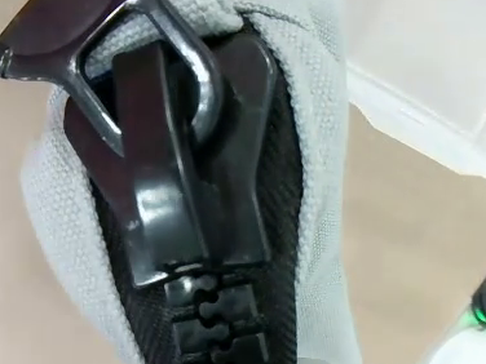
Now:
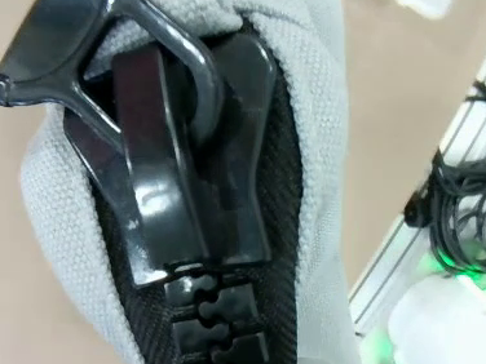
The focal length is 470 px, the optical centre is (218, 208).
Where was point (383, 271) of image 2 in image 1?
hidden
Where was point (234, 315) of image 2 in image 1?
on the gripper
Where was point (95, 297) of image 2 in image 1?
on the gripper
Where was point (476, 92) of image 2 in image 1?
out of view
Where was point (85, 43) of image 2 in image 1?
on the gripper
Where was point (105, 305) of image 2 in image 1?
on the gripper
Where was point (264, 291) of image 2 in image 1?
on the gripper
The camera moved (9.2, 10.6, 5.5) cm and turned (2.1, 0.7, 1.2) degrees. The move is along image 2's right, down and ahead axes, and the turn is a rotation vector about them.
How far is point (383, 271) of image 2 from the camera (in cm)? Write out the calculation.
Same point in image 1: hidden, so can't triangulate
Estimated depth ≈ 56.6 cm
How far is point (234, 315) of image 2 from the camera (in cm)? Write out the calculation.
Same point in image 1: it moves with the camera, so can't triangulate
Estimated depth ≈ 7.0 cm
